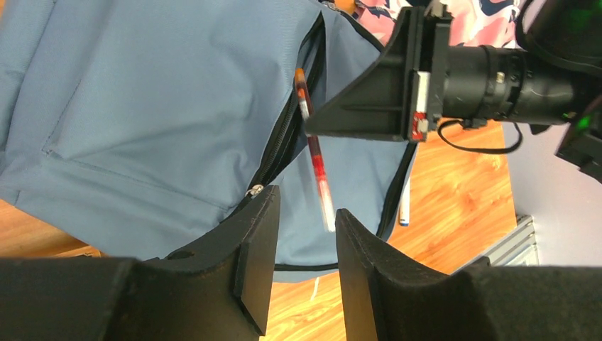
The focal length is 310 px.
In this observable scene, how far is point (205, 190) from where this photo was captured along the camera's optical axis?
0.26m

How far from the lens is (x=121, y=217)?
250 millimetres

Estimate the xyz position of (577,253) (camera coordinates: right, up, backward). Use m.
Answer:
(0.622, -0.183, -0.695)

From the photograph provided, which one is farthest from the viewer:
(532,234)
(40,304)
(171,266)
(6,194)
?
(532,234)

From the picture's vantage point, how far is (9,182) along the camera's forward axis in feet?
0.69

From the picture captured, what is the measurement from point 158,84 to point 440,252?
54.6cm

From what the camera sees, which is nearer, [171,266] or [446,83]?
[171,266]

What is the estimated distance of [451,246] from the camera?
59.1cm

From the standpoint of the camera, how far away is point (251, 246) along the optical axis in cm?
9.0

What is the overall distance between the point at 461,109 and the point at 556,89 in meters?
0.06

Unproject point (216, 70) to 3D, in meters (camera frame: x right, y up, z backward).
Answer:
(-0.072, 0.083, -0.247)

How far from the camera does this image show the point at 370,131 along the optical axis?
0.825 feet

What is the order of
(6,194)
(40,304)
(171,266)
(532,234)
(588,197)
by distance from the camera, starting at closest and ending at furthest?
1. (40,304)
2. (171,266)
3. (6,194)
4. (588,197)
5. (532,234)

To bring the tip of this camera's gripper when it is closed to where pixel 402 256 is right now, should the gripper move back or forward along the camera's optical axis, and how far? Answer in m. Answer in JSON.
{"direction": "back", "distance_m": 0.062}

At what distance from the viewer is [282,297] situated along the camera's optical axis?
0.41 meters

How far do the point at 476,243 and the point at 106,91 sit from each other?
682mm

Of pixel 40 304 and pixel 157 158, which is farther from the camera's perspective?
pixel 157 158

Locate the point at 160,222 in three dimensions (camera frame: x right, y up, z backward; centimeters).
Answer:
(-12.2, -4.1, -25.5)

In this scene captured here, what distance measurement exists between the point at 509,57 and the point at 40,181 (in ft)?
1.15

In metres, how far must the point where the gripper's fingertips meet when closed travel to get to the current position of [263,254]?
0.05

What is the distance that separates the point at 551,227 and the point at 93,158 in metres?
0.91

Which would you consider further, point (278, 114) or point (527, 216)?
point (527, 216)

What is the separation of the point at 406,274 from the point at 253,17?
0.24 metres

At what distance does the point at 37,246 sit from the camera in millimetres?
284

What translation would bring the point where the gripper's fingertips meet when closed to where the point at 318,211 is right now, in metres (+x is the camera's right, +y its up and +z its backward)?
(0.014, -0.022, -0.183)

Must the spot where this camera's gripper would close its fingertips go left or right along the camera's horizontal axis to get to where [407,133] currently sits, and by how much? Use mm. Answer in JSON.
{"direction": "right", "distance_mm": 76}

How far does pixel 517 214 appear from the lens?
772 mm
